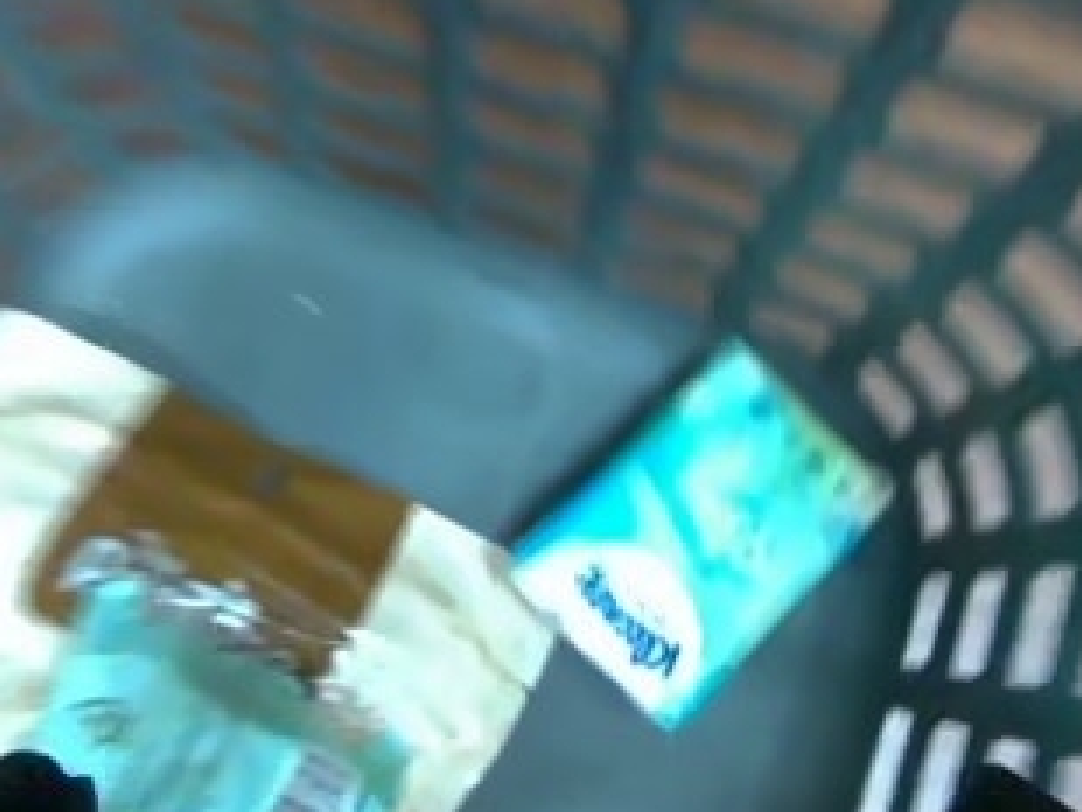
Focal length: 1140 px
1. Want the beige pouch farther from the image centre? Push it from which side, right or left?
Right
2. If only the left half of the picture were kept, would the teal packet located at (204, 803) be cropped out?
No
